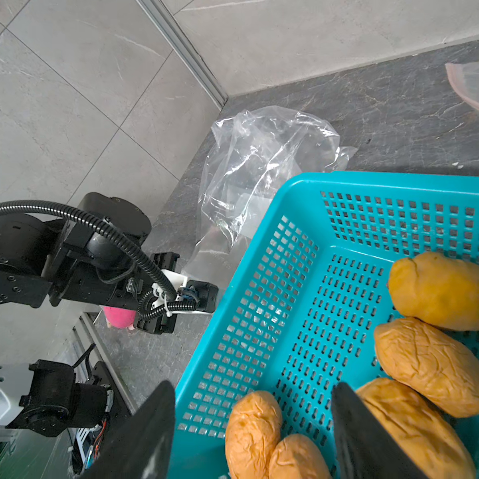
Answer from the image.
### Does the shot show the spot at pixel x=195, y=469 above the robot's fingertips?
no

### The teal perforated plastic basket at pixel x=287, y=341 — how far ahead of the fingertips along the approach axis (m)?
0.192 m

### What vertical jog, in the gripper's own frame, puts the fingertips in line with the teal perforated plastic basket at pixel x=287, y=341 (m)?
down by 0.175 m

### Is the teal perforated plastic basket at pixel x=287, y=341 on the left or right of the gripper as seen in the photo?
right

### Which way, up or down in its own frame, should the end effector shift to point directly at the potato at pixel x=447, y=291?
down

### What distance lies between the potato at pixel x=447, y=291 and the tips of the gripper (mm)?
200 mm

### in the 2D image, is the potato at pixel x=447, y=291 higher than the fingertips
yes

